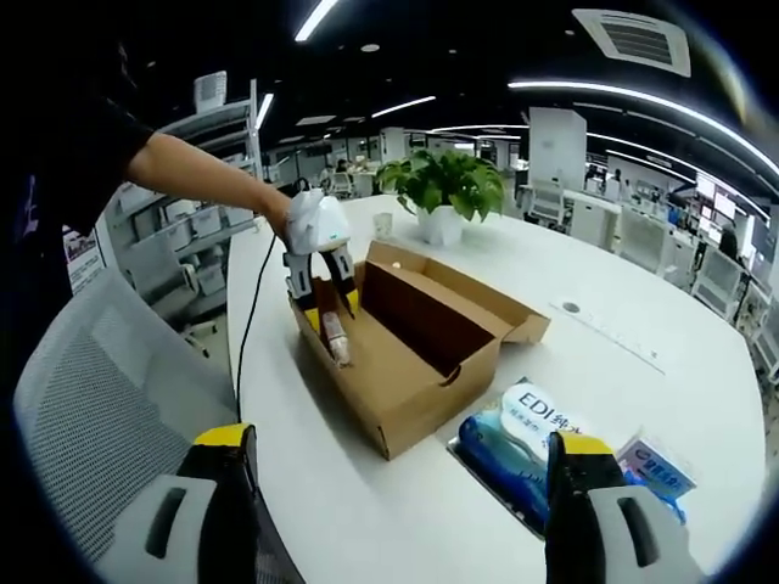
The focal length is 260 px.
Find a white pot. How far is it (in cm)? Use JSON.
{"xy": [442, 225], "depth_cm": 72.7}
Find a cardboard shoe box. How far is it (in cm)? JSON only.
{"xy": [429, 329], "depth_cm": 35.7}
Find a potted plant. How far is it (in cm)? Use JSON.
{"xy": [453, 187], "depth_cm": 63.7}
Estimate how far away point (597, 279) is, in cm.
56.1
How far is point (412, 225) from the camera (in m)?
0.985
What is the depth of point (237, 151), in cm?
269.6
